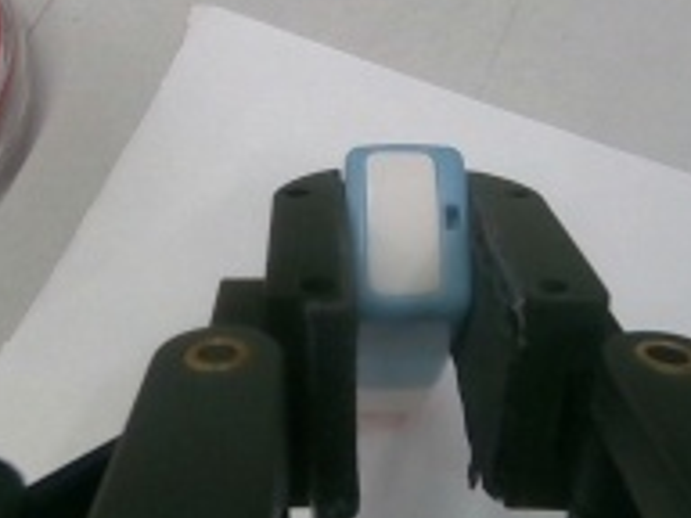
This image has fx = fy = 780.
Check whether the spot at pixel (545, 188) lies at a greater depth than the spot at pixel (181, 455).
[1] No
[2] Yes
2
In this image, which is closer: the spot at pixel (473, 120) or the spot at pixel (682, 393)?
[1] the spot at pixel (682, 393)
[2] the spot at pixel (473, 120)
1
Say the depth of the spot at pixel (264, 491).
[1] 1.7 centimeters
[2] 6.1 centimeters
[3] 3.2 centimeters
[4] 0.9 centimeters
2
